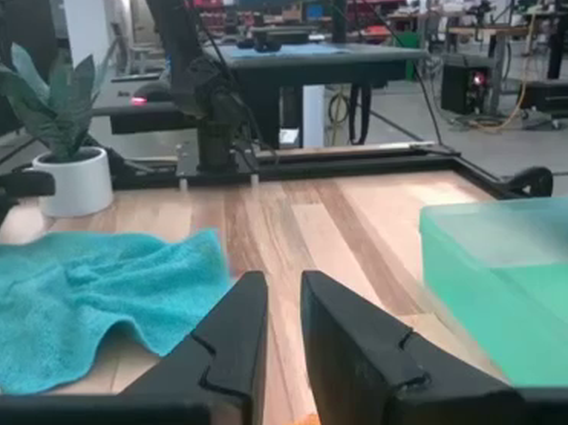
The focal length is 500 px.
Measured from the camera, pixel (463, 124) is 4593 mm away.
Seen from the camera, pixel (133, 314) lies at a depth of 396 mm.
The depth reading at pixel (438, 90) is 5093 mm.
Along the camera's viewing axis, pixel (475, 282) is 372 mm out.
